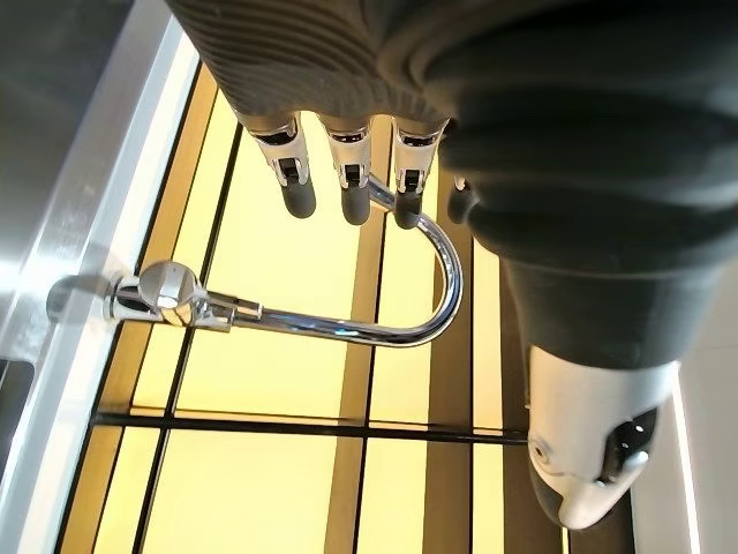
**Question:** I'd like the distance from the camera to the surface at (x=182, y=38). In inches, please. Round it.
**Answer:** About 17 in.

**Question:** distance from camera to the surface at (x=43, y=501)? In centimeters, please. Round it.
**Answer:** I'd estimate 26 cm.

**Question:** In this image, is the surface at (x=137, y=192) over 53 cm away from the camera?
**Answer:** No

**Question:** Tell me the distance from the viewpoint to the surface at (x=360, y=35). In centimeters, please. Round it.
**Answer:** Its depth is about 6 cm.

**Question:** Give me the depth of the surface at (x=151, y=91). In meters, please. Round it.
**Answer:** Somewhere near 0.37 m.

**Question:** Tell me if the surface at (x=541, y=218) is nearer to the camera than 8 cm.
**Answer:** Yes

